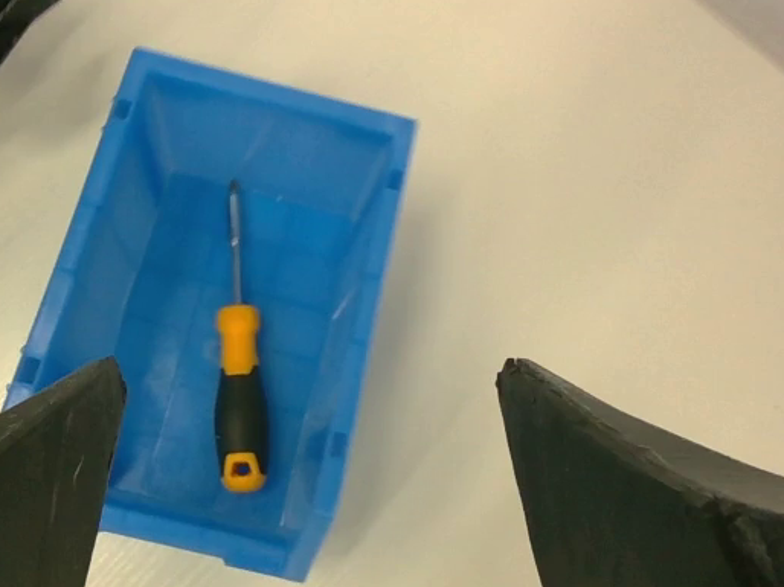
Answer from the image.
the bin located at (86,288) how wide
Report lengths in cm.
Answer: About 15.3 cm
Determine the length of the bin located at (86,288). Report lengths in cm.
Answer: About 24.6 cm
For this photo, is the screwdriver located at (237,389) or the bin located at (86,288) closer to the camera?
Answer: The bin
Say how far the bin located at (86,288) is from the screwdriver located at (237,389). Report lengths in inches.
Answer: About 4.2 in
